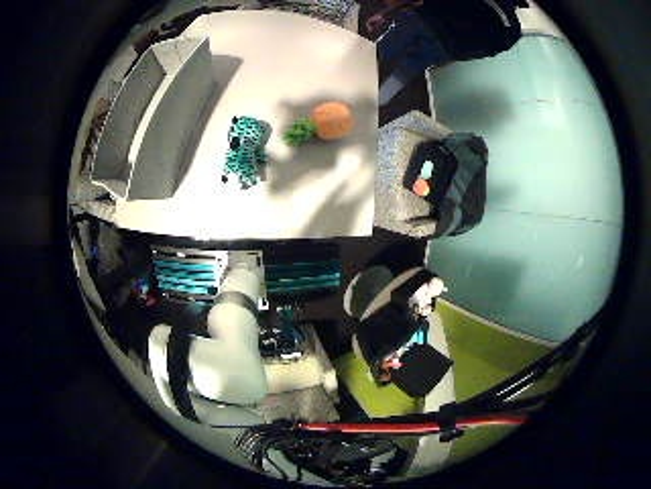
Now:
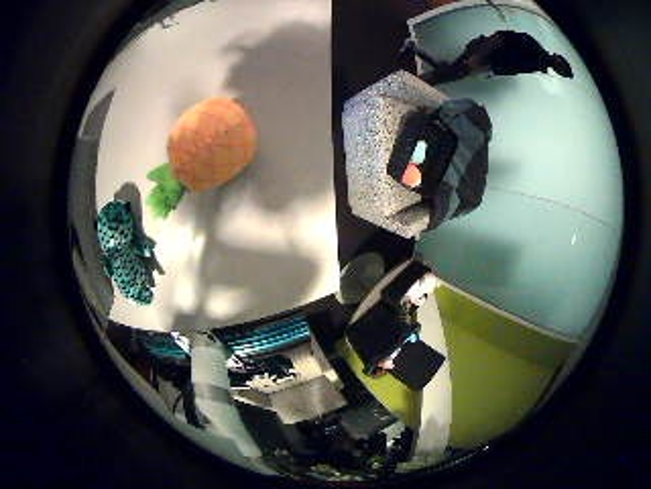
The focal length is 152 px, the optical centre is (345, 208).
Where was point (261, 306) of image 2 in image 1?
[322, 227]
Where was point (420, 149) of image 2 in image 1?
[427, 168]
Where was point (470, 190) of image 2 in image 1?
[472, 204]
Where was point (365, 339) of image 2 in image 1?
[372, 336]
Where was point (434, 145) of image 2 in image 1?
[438, 165]
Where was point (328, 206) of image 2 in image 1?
[372, 173]
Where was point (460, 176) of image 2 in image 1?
[462, 194]
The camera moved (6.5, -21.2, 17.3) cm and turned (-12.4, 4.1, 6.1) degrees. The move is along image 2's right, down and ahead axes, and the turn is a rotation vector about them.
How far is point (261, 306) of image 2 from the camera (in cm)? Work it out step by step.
Same point in image 1: (322, 227)
Lens distortion: too large to triangulate
Depth ≈ 22.8 cm
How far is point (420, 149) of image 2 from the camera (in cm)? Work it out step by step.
Same point in image 1: (427, 168)
Lens distortion: too large to triangulate
Depth ≈ 65.2 cm
